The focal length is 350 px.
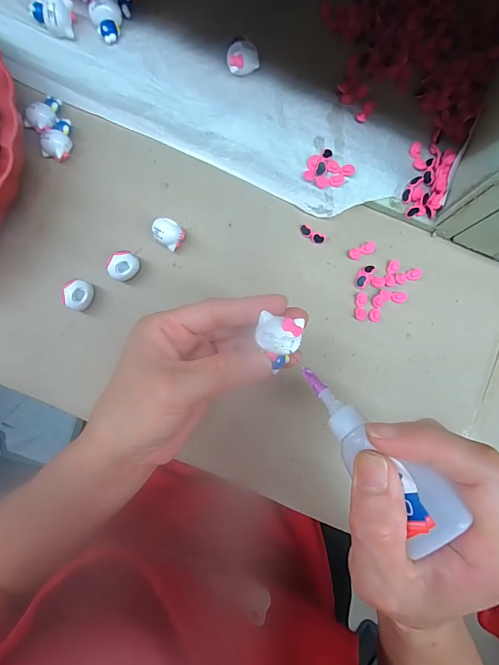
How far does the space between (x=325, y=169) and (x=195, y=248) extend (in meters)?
0.132

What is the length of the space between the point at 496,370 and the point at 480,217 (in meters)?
0.137

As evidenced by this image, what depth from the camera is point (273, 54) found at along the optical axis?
301 mm

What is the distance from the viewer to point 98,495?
20.5cm

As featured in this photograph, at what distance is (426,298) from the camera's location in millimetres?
312

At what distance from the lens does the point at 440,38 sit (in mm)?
307

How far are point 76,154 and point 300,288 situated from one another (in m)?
0.233

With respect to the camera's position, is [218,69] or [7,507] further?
[218,69]

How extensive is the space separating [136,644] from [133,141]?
1.188 ft

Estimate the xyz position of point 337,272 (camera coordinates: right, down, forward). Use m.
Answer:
(0.078, -0.053, 0.310)

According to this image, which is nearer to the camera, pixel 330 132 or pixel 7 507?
pixel 7 507

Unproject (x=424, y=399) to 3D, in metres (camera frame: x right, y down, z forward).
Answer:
(0.153, 0.059, 0.305)

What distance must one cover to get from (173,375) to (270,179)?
8.48 inches

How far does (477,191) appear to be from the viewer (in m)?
0.250

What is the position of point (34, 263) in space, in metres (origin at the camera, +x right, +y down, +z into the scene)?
(-0.186, -0.060, 0.302)

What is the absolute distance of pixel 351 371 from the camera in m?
0.304

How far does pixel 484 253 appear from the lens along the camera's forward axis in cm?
30.9

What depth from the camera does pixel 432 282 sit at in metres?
0.312

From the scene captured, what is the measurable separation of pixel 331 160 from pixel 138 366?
0.785 ft

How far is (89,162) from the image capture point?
0.312m
